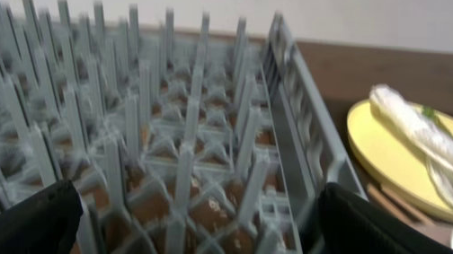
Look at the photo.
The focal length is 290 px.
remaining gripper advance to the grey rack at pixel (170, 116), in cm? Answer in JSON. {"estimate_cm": 23.5}
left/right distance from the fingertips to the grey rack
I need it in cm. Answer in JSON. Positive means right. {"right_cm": -3.5}
